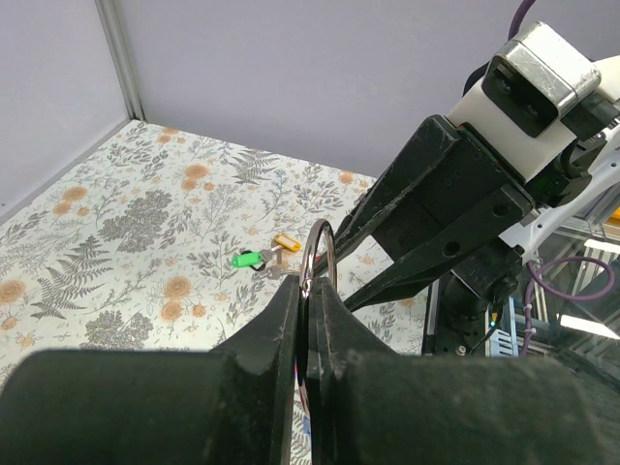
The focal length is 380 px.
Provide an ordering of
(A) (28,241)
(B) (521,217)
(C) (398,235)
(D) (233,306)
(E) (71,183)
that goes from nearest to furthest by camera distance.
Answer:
(B) (521,217)
(C) (398,235)
(D) (233,306)
(A) (28,241)
(E) (71,183)

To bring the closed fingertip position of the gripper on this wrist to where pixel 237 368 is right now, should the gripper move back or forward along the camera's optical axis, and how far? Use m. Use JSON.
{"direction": "back", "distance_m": 0.110}

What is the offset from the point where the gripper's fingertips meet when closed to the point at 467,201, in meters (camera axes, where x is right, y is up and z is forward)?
(0.091, 0.039, 0.062)

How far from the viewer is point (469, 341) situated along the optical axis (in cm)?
53.0

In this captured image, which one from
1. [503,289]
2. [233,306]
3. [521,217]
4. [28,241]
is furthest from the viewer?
[28,241]

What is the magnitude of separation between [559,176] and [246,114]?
0.68 meters

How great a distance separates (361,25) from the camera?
644 millimetres

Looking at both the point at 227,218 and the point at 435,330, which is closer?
the point at 435,330

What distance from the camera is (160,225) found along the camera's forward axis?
0.65m

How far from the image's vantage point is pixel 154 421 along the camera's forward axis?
3.0cm

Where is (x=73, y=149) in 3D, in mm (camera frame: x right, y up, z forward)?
(-490, 180, 763)

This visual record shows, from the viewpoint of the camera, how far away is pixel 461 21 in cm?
59.9

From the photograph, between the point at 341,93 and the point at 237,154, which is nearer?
the point at 341,93

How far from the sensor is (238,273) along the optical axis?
0.59m

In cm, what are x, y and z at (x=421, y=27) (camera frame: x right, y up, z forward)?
(18.2, 34.9, 62.0)

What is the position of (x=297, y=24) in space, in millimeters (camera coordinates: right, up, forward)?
(-26, 382, 670)

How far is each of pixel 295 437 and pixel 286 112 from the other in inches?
24.25

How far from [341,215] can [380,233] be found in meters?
0.44

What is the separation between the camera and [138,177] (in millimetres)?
728

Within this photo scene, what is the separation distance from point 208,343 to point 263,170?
0.39 metres

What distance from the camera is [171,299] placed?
0.55 m

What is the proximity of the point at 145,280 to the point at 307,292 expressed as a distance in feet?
1.69

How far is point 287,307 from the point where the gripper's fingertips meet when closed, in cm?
4.4

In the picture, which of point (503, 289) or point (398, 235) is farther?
point (503, 289)

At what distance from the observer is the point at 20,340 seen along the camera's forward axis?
0.49m

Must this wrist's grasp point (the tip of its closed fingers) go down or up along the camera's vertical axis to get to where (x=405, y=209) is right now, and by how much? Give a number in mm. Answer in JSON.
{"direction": "up", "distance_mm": 37}

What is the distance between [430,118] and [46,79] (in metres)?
0.74
